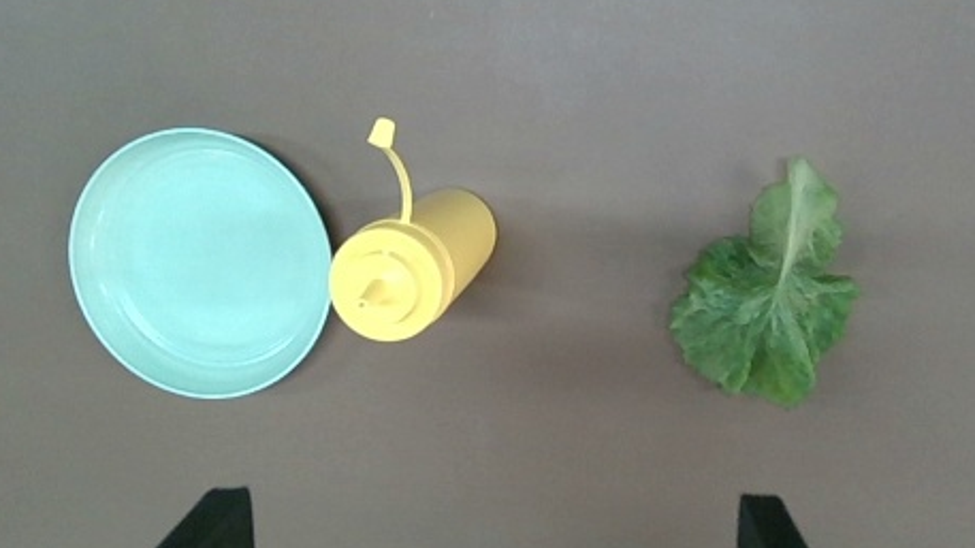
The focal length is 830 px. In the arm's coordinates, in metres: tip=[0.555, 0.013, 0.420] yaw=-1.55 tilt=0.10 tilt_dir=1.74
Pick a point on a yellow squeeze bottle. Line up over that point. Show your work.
Yellow squeeze bottle: at (397, 274)
Spot straight below the gripper: (598, 221)
Offset right in the image ~ -0.094 m
Offset up in the image ~ -0.004 m
Image right, in the arm's axes = (cos(yaw), sin(yaw)) = (cos(-1.55), sin(-1.55)) = (0.021, -1.000)
Image up, in the arm's axes = (-sin(yaw), cos(yaw)) = (1.000, 0.021)
Move = offset right * image right + offset up * image up = -0.094 * (0.021, -1.000) + (-0.004) * (1.000, 0.021) = (-0.006, 0.094) m
Target = tip + move = (0.555, 0.013) + (-0.006, 0.094) = (0.549, 0.107) m
Distance to move = sqrt((-0.006)**2 + 0.094**2) = 0.094 m
Lined up before moving (within 0.02 m)? 0.094 >= 0.02, so no
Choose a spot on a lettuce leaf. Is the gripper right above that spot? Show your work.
Lettuce leaf: at (758, 312)
Spot straight below the gripper: (598, 221)
Offset right in the image ~ 0.110 m
Offset up in the image ~ -0.059 m
Image right, in the arm's axes = (cos(yaw), sin(yaw)) = (cos(-1.55), sin(-1.55)) = (0.021, -1.000)
Image up, in the arm's axes = (-sin(yaw), cos(yaw)) = (1.000, 0.021)
Move = offset right * image right + offset up * image up = 0.110 * (0.021, -1.000) + (-0.059) * (1.000, 0.021) = (-0.057, -0.111) m
Target = tip + move = (0.555, 0.013) + (-0.057, -0.111) = (0.498, -0.098) m
Distance to move = sqrt((-0.057)**2 + (-0.111)**2) = 0.125 m
Lined up (within 0.02 m)? 0.125 >= 0.02, so no
